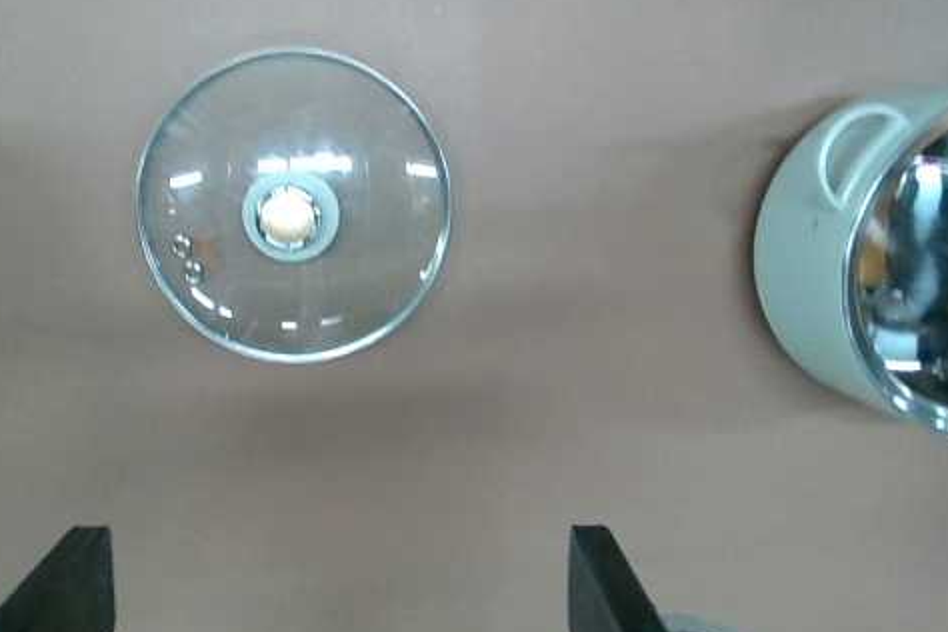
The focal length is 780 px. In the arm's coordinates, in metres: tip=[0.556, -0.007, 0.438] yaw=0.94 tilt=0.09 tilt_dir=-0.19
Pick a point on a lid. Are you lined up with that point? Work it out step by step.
Lid: at (291, 231)
Going straight down, the gripper lands at: (356, 233)
Gap right in the image ≈ -0.045 m
Gap up in the image ≈ 0.012 m
Image right, in the arm's axes = (cos(yaw), sin(yaw)) = (cos(0.94), sin(0.94)) = (0.590, 0.808)
Image up, in the arm's axes = (-sin(yaw), cos(yaw)) = (-0.808, 0.590)
Move = gap right * image right + gap up * image up = -0.045 * (0.590, 0.808) + 0.012 * (-0.808, 0.590) = (-0.036, -0.029) m
Target = tip + move = (0.556, -0.007) + (-0.036, -0.029) = (0.520, -0.036) m
Length of the move = sqrt((-0.036)^2 + (-0.029)^2) = 0.046 m
Lined up (within 0.02 m)? 0.046 >= 0.02, so no
